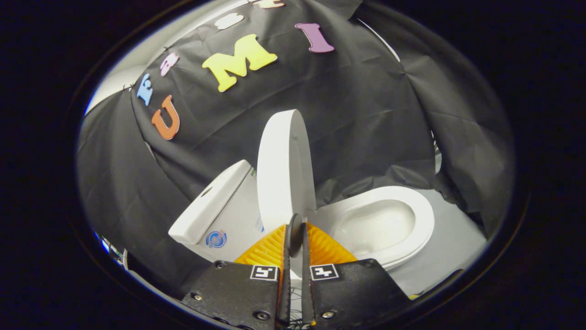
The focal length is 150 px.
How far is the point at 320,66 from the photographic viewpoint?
0.68m

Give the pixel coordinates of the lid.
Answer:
[284,170]

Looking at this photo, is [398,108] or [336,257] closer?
[336,257]

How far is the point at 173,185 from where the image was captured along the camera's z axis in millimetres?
1107

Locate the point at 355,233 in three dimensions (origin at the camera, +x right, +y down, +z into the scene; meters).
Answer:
(0.203, 0.268, 0.439)

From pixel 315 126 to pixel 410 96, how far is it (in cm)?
71.7

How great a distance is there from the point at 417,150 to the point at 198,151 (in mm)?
1645

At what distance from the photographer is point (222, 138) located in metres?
0.91

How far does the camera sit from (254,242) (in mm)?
333

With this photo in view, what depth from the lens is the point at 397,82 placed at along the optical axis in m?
0.62

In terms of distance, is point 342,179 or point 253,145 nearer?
point 253,145

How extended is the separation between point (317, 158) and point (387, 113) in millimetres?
640

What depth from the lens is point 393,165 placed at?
39.63 inches

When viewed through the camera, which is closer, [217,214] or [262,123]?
[217,214]

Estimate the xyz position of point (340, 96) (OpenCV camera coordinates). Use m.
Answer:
(0.272, -0.505, 0.790)

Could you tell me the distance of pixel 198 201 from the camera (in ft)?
1.03

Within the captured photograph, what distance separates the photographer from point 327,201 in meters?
1.20

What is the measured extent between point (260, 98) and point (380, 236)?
3.225ft
